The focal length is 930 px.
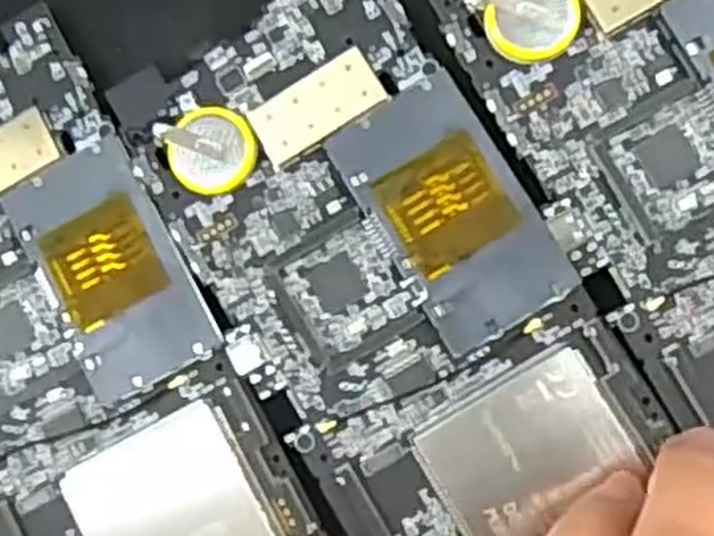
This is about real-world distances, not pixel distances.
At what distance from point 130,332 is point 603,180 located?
4.41 inches

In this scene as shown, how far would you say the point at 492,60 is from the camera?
211 millimetres

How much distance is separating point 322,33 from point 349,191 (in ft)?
0.125

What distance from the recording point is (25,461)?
0.711 ft

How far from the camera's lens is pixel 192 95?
0.218 metres

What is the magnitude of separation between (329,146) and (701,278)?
8.6 centimetres

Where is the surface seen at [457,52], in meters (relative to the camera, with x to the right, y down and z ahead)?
(0.023, -0.049, 0.212)

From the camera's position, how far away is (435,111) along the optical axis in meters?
0.211

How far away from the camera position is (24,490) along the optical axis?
216mm

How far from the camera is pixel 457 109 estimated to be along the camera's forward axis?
0.210m

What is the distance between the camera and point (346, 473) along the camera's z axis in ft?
0.679

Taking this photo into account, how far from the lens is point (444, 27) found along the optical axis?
8.36 inches

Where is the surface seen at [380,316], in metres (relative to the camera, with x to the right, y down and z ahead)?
(0.005, 0.011, 0.210)

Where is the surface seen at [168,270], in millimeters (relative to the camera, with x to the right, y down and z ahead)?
(-44, 1, 213)

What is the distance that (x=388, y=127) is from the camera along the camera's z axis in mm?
211

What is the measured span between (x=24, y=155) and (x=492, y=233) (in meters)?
0.112

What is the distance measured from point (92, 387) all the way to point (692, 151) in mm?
145

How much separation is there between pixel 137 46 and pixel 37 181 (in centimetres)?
4.1

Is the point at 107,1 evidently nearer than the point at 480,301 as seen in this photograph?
No
